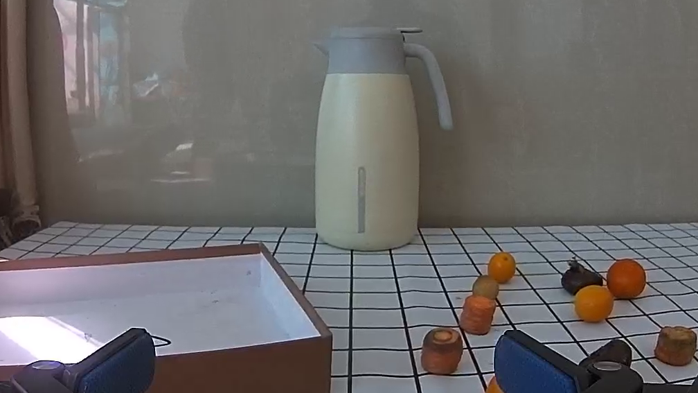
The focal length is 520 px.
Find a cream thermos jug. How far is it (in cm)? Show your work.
Position in the image: (367, 135)
Edges: (383, 28), (383, 249)
Size in the image = 249 - 28 = 221 px
Real size ≈ 27.2 cm
Depth = focal length · real size / size in the image = 520 · 27.2 / 221 = 64.0 cm
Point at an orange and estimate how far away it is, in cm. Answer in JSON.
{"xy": [594, 301], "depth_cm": 41.2}
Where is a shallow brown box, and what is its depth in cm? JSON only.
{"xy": [209, 364], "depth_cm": 29.9}
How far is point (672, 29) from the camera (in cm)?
68.1
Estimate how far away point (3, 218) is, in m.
0.754
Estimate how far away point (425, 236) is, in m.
0.699
